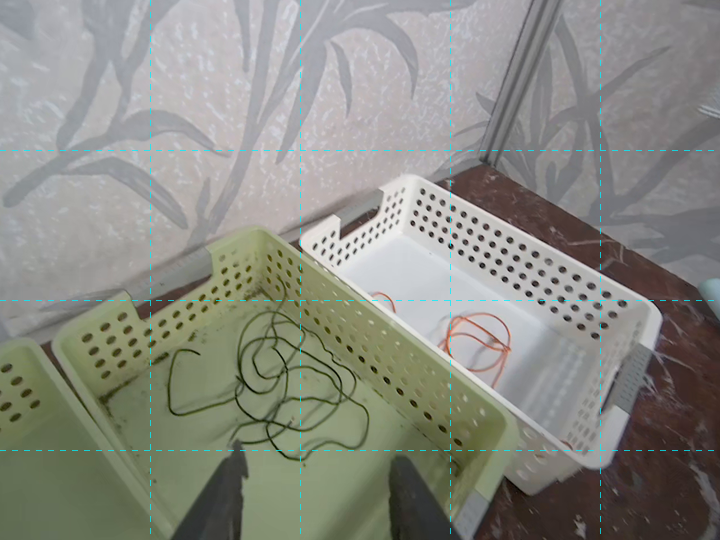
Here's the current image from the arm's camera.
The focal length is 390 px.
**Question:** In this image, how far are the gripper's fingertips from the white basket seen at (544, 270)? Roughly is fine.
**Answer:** About 0.43 m

